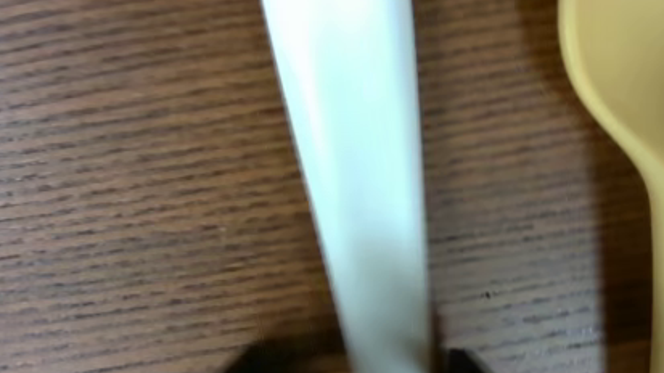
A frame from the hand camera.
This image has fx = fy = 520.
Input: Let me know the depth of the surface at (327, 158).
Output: Maybe 0.085 meters.
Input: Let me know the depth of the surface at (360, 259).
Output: Maybe 0.090 meters.
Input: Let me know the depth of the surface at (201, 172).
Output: Maybe 0.089 meters.
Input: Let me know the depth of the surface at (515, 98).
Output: Maybe 0.089 meters.
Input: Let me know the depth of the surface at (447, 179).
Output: Maybe 0.091 meters.
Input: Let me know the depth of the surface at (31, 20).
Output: Maybe 0.082 meters.
